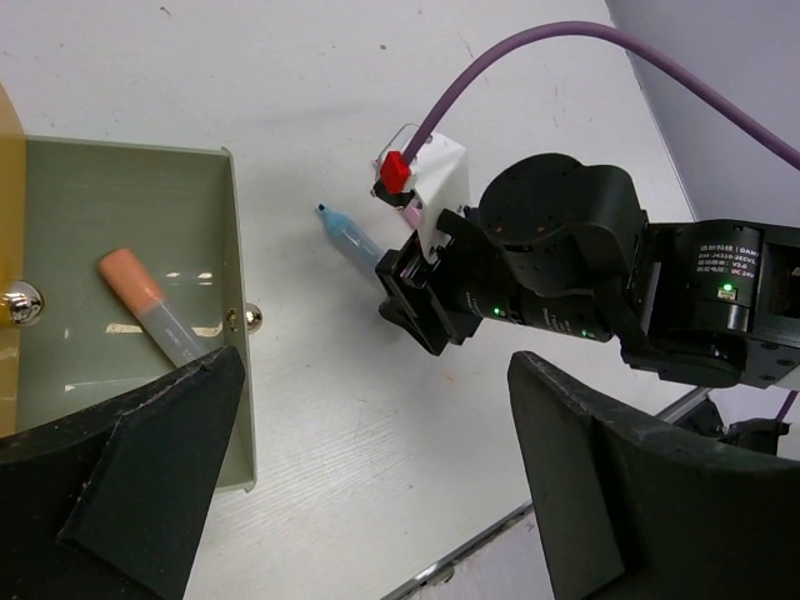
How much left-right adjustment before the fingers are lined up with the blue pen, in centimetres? 3.6 centimetres left, roughly.
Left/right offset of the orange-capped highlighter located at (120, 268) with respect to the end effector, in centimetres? 17.7 centimetres left, more or less.
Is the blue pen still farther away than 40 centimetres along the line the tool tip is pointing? No.
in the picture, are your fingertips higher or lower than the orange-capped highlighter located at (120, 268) The fingertips are lower in the picture.
